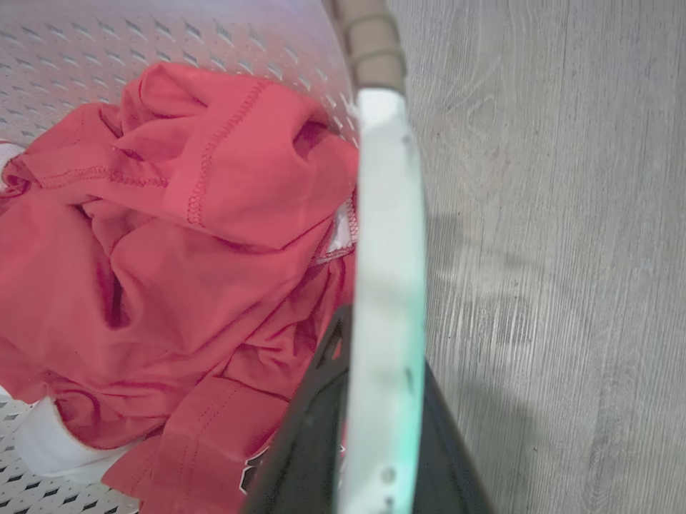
**Tell me how far it is between the surface at <302, 305> and the surface at <56, 64>.
1: 30.7 centimetres
2: 15.4 centimetres**
2: 15.4 centimetres

**Using depth, how far is the surface at <126, 457> from the surface at <590, 129>?
1: 14.3 centimetres
2: 43.6 centimetres
3: 8.2 centimetres
4: 24.9 centimetres**
2: 43.6 centimetres

**Distance of the surface at <302, 305> from the lens?
1: 16.6 centimetres
2: 3.2 centimetres
3: 5.6 centimetres
4: 9.6 centimetres**
1: 16.6 centimetres

**In the actual world, the surface at <196, 100> is how far from the surface at <483, 152>?
1: 14.8 centimetres
2: 7.7 centimetres
3: 55.4 centimetres
4: 28.7 centimetres**
4: 28.7 centimetres

**camera to the surface at <483, 152> distance pls
1: 61.2 centimetres
2: 34.3 centimetres**
2: 34.3 centimetres

**What's the z-distance of the surface at <590, 129> from the camera?
1: 32.7 centimetres
2: 54.2 centimetres**
1: 32.7 centimetres

**Could you figure out which of the surface at <126, 457> and the surface at <196, 100> is farther away?
1: the surface at <196, 100>
2: the surface at <126, 457>**
2: the surface at <126, 457>

